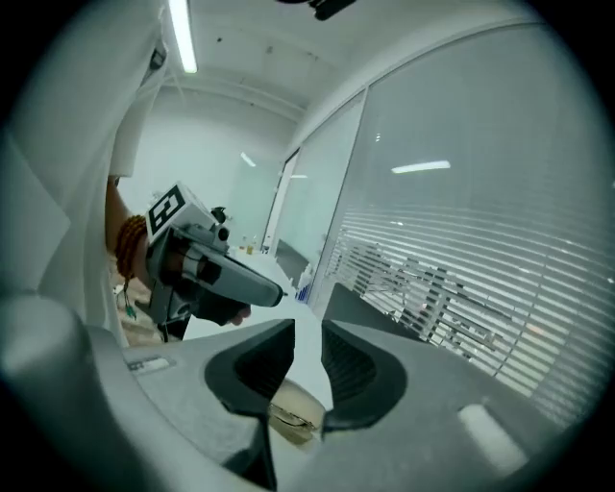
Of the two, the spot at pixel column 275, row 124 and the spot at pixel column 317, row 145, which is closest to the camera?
The spot at pixel column 317, row 145.
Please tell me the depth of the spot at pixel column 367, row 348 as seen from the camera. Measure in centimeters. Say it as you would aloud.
Six centimetres.
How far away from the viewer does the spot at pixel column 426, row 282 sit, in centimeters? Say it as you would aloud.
Thirty-four centimetres.
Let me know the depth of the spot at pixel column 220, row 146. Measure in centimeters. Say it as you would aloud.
Two hundred centimetres.
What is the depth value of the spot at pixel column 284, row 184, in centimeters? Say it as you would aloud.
Two hundred nine centimetres.
